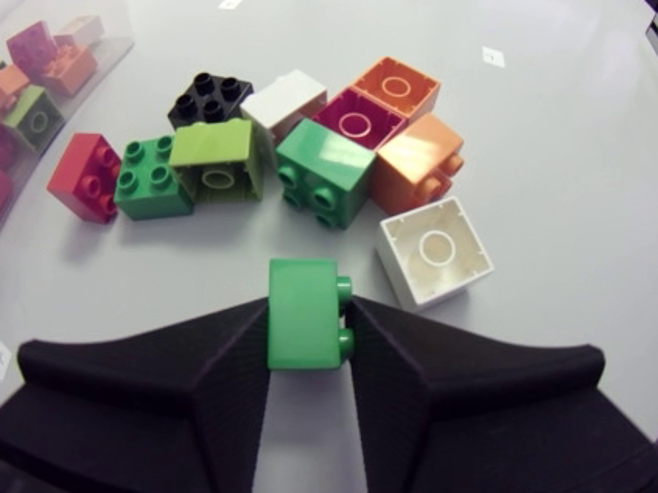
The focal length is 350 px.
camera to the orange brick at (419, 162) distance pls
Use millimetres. 119 millimetres
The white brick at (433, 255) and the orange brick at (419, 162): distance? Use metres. 0.033 metres
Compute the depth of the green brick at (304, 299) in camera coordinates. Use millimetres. 99 millimetres
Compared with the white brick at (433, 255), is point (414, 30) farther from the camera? Yes
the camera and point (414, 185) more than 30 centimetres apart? No
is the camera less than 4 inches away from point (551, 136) No
